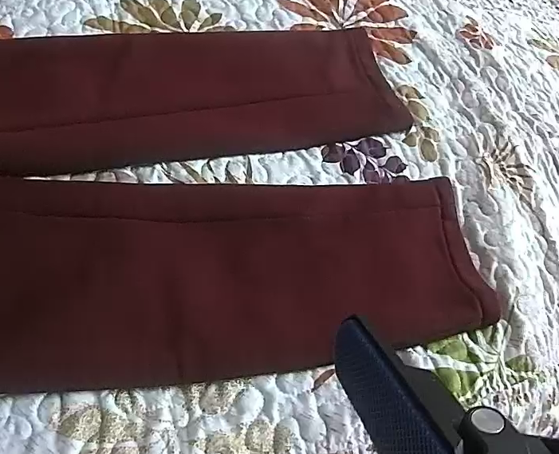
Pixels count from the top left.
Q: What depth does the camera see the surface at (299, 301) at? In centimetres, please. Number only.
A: 32.8
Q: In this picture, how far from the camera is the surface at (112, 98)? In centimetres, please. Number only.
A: 36.9
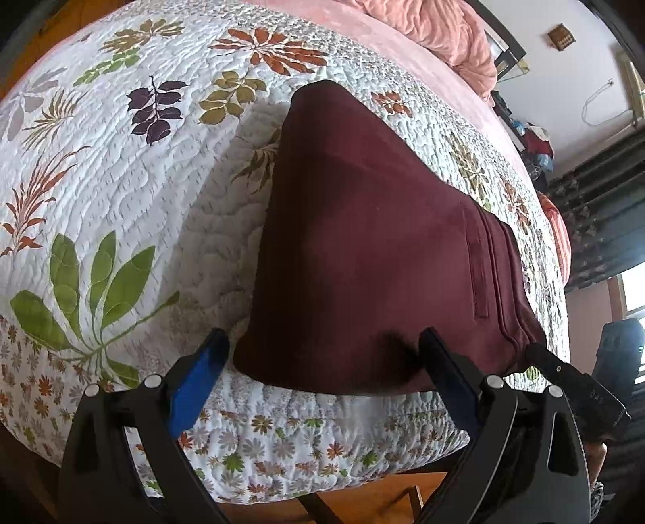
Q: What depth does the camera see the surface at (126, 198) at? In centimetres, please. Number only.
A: 12.3
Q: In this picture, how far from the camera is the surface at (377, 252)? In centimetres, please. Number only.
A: 13.0
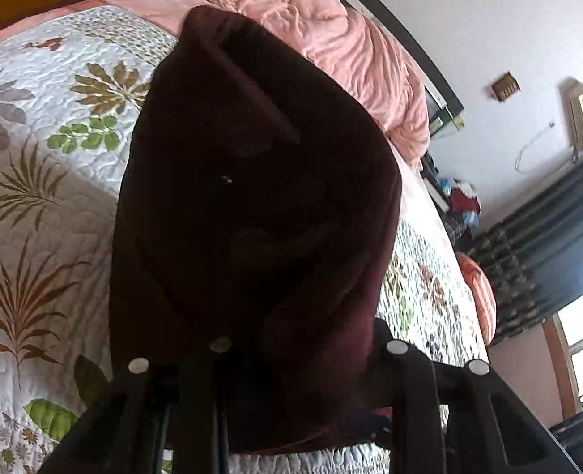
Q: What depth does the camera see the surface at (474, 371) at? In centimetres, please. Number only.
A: 6.2
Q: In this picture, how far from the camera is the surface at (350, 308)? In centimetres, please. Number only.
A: 8.3
